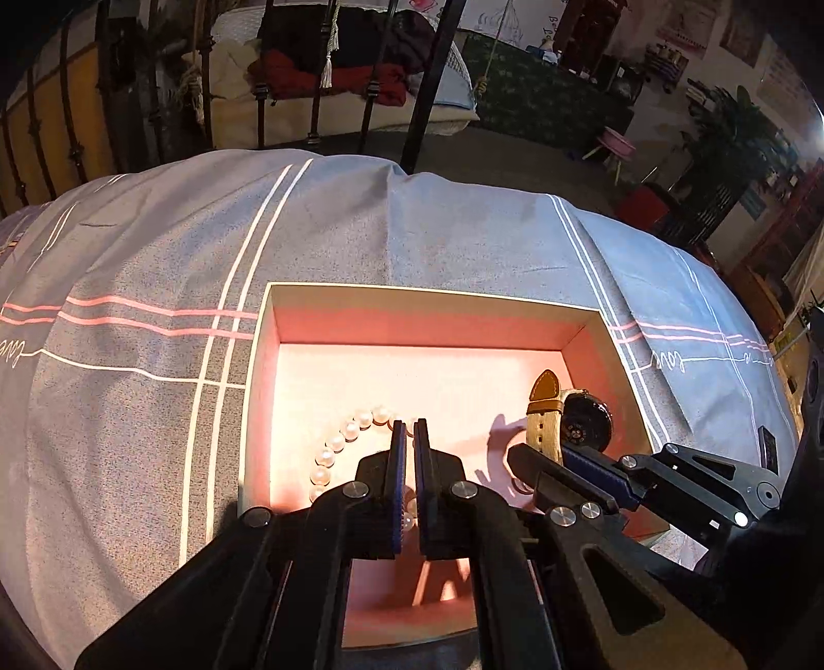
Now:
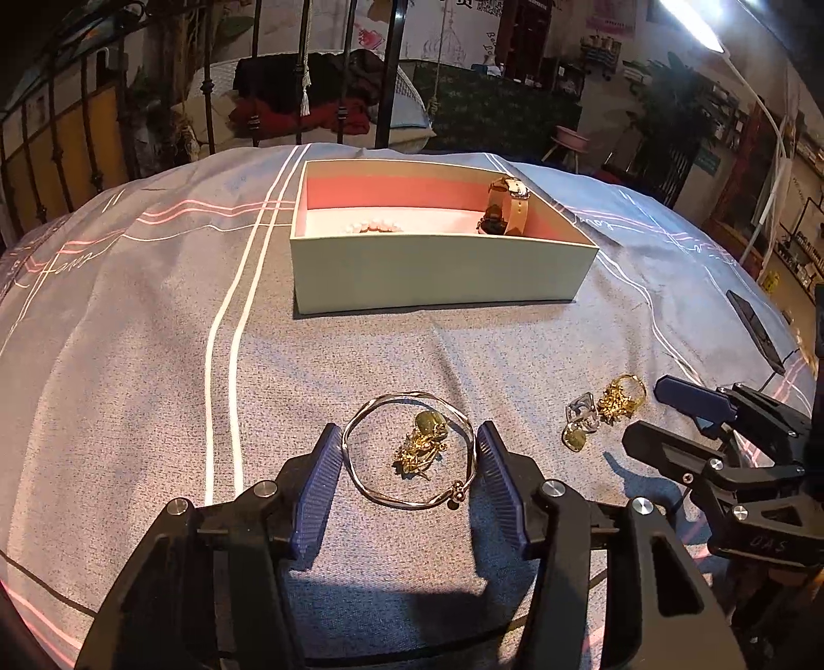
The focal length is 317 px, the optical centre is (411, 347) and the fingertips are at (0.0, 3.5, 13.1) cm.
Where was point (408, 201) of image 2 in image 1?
[428, 338]
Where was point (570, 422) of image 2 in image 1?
out of view
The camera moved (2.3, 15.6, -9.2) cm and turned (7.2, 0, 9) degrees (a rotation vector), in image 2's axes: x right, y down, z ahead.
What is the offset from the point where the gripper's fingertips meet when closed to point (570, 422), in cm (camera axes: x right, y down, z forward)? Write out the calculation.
Same point in image 1: out of view, so can't triangulate
Estimated depth ≈ 13.9 cm
Right of the camera ≈ 7.9 cm
Down from the camera ≈ 3.7 cm
Offset = (right, down, depth) - fingertips = (7.9, 3.7, 13.9) - (0.0, 3.5, 13.1) = (7.9, 0.2, 0.8) cm
Between the fingers? no
